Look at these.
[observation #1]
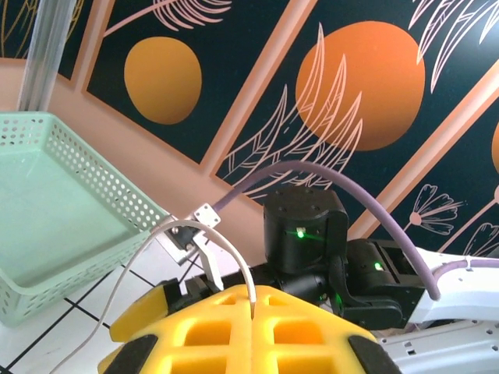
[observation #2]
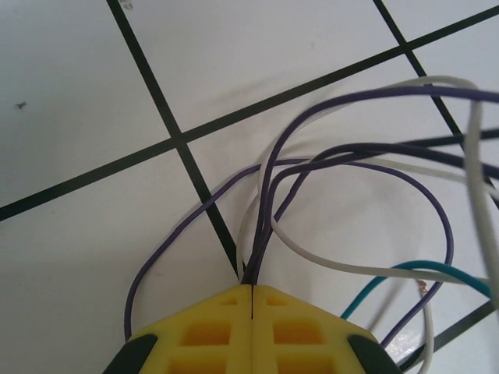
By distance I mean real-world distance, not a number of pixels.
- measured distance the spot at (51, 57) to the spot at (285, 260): 10.5 centimetres.
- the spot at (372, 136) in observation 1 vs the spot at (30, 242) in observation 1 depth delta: 14.2 centimetres.
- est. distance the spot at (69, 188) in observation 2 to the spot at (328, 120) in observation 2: 9.2 centimetres.
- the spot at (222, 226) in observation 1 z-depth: 72.5 centimetres.
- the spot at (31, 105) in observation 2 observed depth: 10.1 centimetres.
